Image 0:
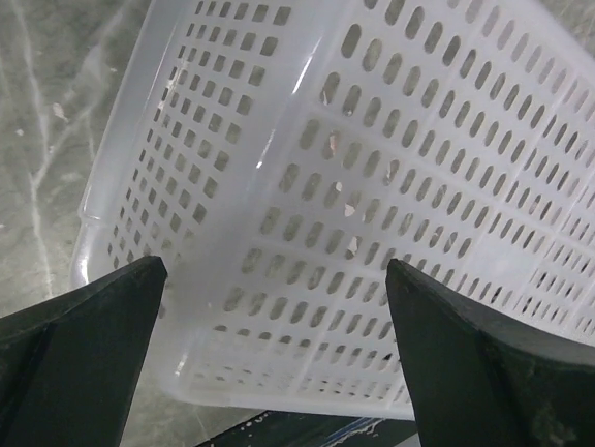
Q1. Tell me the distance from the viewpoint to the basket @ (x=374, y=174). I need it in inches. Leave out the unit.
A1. 5.6

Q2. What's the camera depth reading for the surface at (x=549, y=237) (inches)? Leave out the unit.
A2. 8.0

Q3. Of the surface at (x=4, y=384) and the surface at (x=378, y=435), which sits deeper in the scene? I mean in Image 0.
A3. surface at (x=378, y=435)

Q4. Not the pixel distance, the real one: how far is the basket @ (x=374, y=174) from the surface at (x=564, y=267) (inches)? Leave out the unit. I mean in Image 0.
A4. 5.8

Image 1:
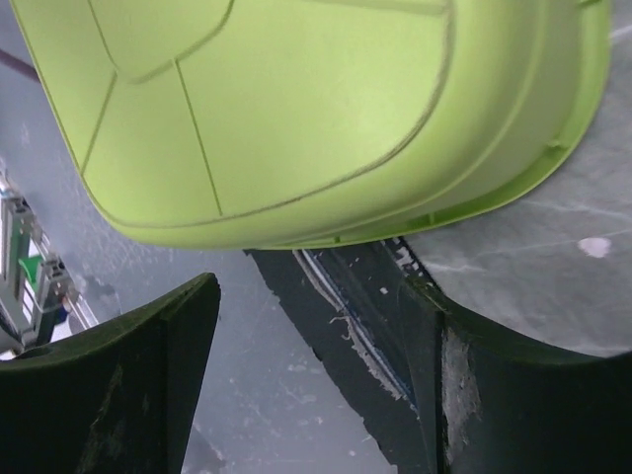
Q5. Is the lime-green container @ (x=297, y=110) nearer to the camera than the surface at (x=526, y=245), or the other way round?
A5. lime-green container @ (x=297, y=110)

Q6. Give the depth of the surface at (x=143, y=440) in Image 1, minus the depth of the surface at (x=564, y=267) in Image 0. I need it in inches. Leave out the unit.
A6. -5.3

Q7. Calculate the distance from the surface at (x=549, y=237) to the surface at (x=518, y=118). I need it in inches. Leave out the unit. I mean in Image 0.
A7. 3.0

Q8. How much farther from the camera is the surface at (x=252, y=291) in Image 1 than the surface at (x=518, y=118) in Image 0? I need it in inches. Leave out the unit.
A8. 5.7

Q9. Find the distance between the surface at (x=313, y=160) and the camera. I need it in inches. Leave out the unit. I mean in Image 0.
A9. 5.0

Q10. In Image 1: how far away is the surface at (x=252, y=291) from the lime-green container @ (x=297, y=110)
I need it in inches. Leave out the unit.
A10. 8.1

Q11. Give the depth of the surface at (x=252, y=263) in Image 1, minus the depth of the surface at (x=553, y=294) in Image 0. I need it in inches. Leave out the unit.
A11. 2.8

